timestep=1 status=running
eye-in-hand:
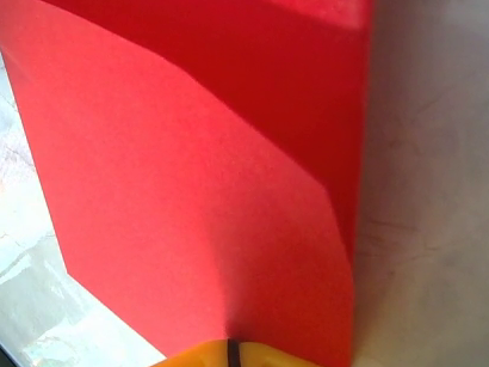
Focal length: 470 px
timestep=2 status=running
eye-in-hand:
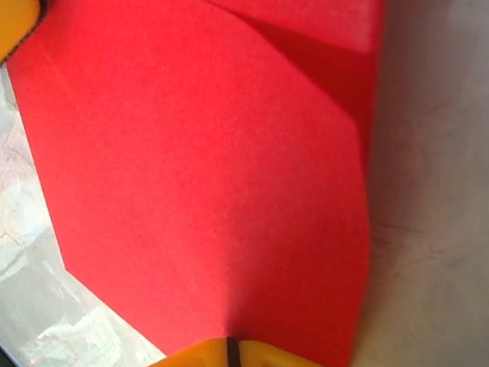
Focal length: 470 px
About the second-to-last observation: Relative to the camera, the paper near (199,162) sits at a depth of 7.2 cm.
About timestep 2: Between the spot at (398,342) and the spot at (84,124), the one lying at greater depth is the spot at (84,124).
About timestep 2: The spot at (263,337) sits 8.3 cm from the camera.
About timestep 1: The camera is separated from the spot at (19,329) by 25.9 cm.
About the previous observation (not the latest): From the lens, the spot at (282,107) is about 5.6 cm away.
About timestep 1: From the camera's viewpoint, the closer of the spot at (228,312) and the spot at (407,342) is the spot at (407,342).
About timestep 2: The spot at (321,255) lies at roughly 6.3 cm from the camera.
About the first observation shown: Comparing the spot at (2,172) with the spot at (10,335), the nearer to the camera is the spot at (2,172).
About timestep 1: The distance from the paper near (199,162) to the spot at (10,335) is 28.1 cm.
